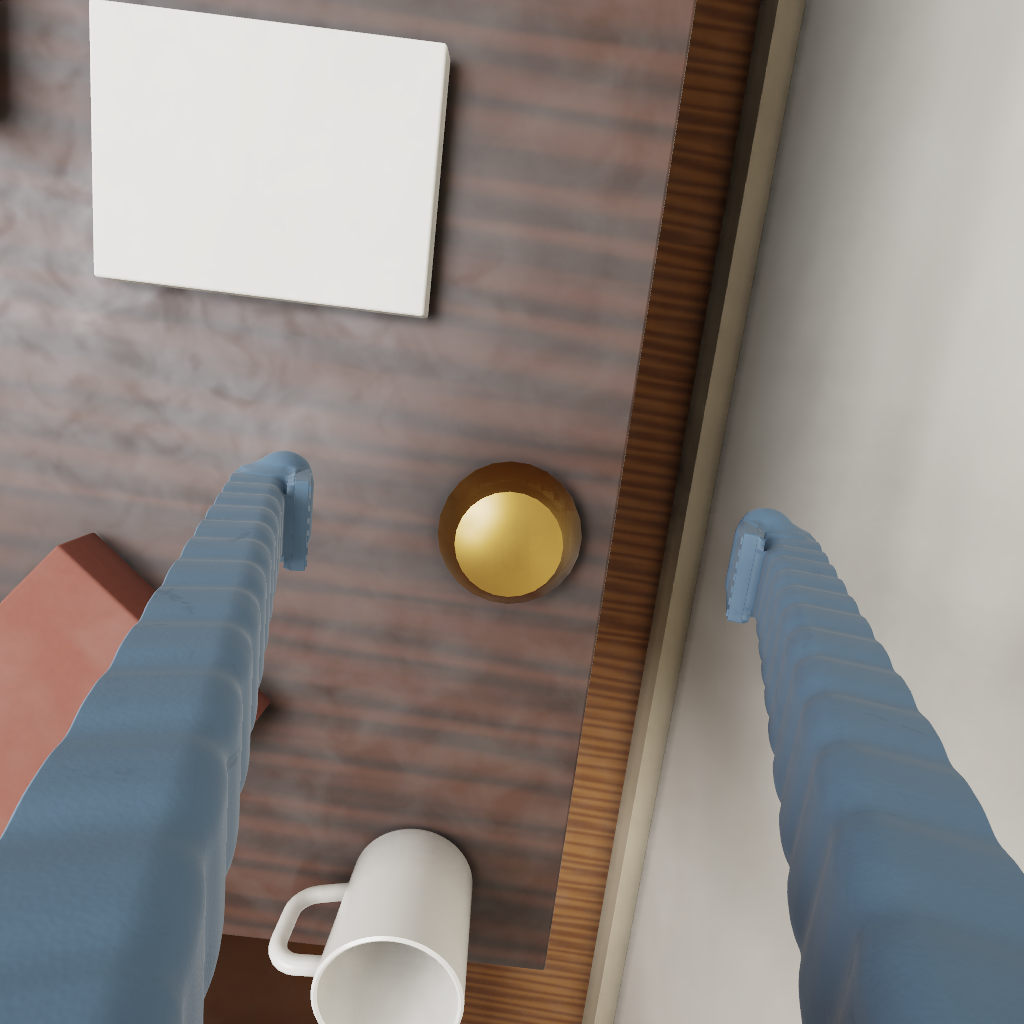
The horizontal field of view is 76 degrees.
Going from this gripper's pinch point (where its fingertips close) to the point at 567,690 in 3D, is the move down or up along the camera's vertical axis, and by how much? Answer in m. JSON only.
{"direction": "down", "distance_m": 0.113}

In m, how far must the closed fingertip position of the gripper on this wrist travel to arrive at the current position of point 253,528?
0.138

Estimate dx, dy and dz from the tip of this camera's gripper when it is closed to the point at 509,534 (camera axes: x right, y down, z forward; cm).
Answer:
(-0.6, 0.5, 7.0)

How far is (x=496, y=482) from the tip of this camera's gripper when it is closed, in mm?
85

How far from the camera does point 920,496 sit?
54.6 centimetres

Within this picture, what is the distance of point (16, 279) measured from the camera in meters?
0.388

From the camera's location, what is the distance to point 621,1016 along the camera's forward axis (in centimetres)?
128.2

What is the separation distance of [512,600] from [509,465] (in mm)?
84

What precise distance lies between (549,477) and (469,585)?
0.082m

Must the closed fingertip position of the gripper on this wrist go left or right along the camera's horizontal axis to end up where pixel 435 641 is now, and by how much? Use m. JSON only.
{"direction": "left", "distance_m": 0.056}

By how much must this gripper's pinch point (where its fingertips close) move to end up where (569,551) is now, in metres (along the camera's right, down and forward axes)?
(0.030, 0.016, 0.089)

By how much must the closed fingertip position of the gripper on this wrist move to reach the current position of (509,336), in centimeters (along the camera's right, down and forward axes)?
(-0.6, -11.4, 8.7)

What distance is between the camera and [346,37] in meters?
0.342

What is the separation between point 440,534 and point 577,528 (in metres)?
0.085

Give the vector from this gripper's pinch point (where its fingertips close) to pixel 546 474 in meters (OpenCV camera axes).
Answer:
(0.016, -0.031, 0.092)

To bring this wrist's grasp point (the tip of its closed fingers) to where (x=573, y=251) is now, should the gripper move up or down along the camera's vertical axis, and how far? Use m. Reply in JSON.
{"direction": "up", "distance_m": 0.160}

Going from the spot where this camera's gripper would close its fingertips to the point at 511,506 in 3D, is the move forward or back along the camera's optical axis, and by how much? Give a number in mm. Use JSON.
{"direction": "forward", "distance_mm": 71}

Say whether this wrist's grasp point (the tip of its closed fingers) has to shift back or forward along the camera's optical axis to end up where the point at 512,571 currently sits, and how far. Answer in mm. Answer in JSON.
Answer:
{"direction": "forward", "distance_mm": 76}

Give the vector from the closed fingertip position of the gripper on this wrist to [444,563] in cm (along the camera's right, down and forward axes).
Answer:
(-4.9, 2.6, 11.8)

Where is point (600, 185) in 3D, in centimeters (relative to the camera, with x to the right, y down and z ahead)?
(5.1, -18.7, 37.2)
